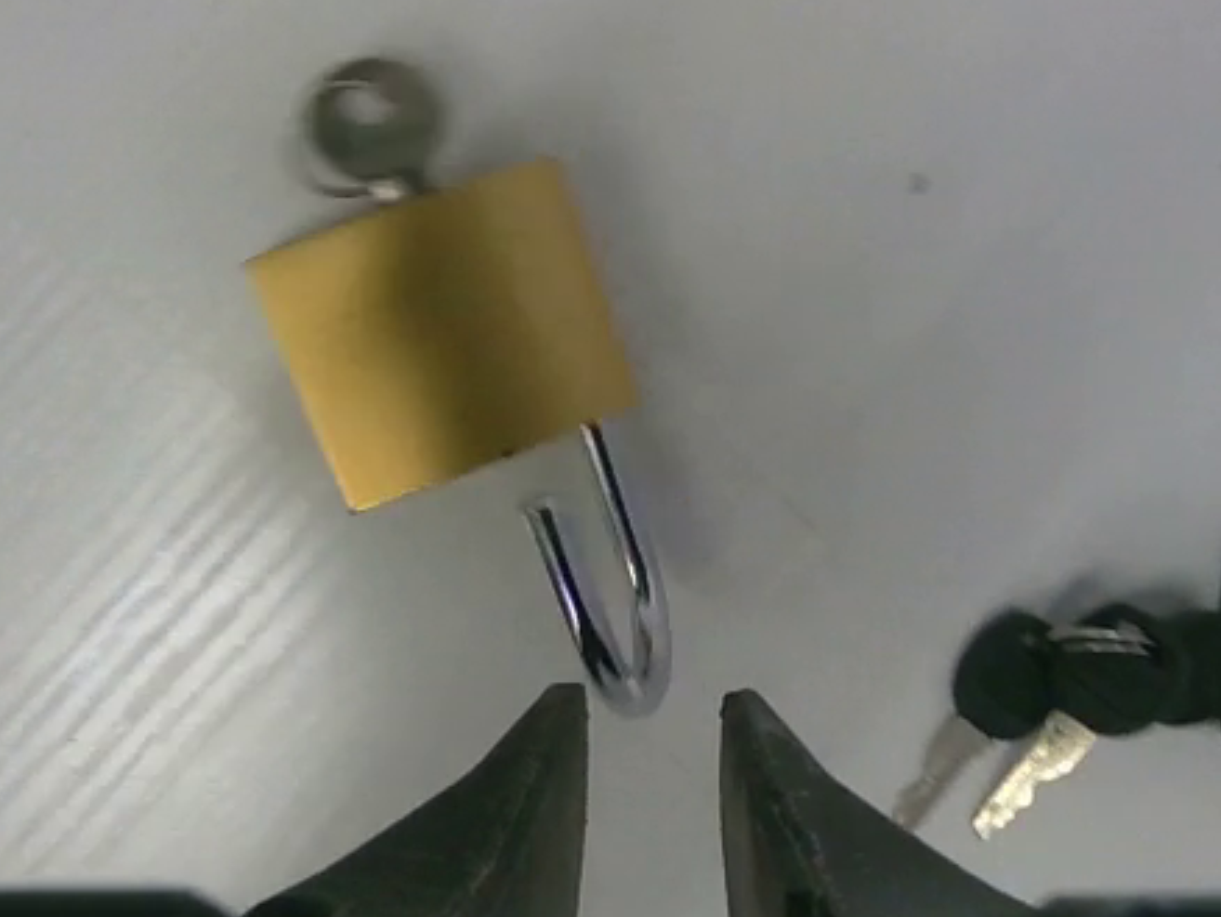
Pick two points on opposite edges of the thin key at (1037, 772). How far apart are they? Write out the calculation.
Actual size: about 3.0 cm
Edge pixels: (988, 838), (1076, 723)
Apparent size = sqrt((1076 - 988)^2 + (838 - 723)^2) = 145 px
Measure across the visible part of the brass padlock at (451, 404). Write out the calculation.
Actual size: about 4.6 cm
Edge pixels: (325, 452), (618, 342)
Apparent size = sqrt((618 - 325)^2 + (452 - 342)^2) = 313 px
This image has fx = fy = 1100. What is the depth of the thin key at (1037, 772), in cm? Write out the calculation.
Distance = focal length * actual size / apparent size = 1100 * 3.0 / 145 = 22.8 cm
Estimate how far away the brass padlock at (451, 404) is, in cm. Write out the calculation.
Distance = focal length * actual size / apparent size = 1100 * 4.6 / 313 = 16.2 cm
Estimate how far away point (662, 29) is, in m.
0.17
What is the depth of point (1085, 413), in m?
0.20
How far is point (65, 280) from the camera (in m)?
0.16
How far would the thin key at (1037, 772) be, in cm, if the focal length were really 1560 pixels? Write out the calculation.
Distance = focal length * actual size / apparent size = 1560 * 3.0 / 145 = 32.3 cm
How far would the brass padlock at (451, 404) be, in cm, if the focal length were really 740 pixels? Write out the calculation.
Distance = focal length * actual size / apparent size = 740 * 4.6 / 313 = 10.9 cm
